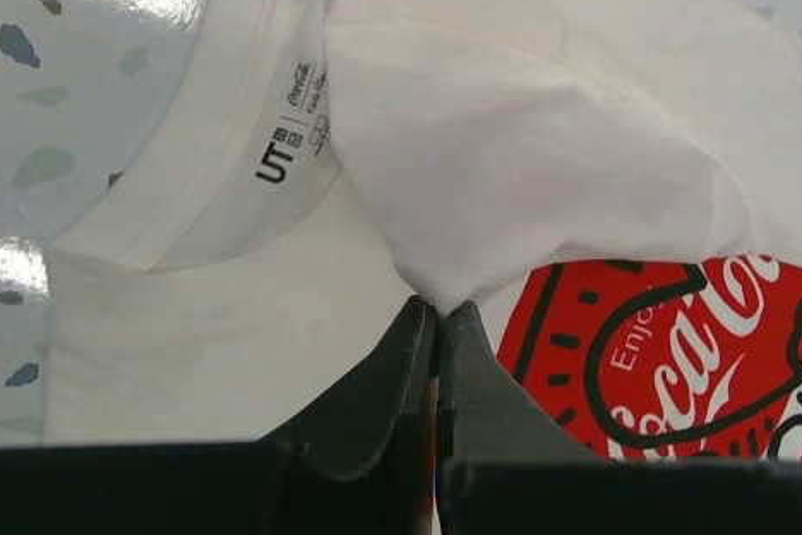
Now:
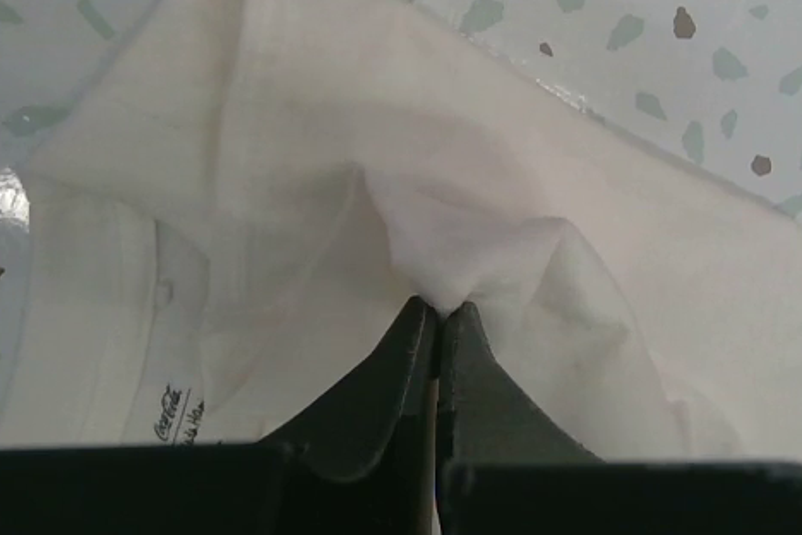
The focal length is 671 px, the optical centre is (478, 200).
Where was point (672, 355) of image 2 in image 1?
[673, 118]
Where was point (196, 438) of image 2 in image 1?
[314, 115]
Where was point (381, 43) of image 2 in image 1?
out of view
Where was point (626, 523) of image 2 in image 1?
on the gripper
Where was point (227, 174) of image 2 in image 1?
out of view
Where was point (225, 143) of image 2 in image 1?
out of view
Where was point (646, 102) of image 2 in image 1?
out of view
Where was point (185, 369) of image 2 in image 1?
[309, 61]
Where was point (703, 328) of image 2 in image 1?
[696, 98]
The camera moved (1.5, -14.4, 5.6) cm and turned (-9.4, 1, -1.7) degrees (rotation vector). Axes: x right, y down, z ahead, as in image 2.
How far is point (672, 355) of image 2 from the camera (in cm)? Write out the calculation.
Same point in image 1: (673, 118)
Lens distortion: small
Corrected for the turn = (673, 118) rotated by (9.4, -1, 1.7) degrees = (671, 10)
Shift in y = 10 − 355 = -345 px
Pixels from centre = 10 − 200 = -190 px
Depth = (focal length × move down − pixels from centre × move ahead) ÷ shift = (671 × (-14.4) − (-190) × 5.6) ÷ (-345) = (-9662.4 − (-1064)) ÷ (-345) = -8598.4 ÷ (-345) = 24.9 cm
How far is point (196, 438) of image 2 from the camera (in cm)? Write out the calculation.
Same point in image 1: (314, 115)
Lens distortion: small
Corrected for the turn = (314, 115) rotated by (9.4, -1, 1.7) degrees = (300, -6)
Shift in y = -6 − 438 = -444 px
Pixels from centre = -6 − 200 = -206 px
Depth = (focal length × move down − pixels from centre × move ahead) ÷ shift = (671 × (-14.4) − (-206) × 5.6) ÷ (-444) = (-9662.4 − (-1153.6)) ÷ (-444) = -8508.8 ÷ (-444) = 19.2 cm
